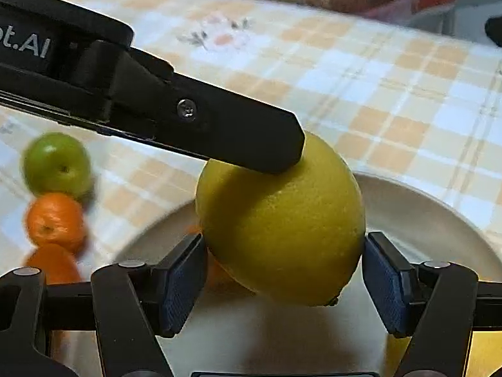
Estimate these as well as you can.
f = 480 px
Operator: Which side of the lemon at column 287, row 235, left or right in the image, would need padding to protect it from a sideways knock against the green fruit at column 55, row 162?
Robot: Left.
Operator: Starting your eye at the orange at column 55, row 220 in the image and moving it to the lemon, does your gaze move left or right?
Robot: Right.
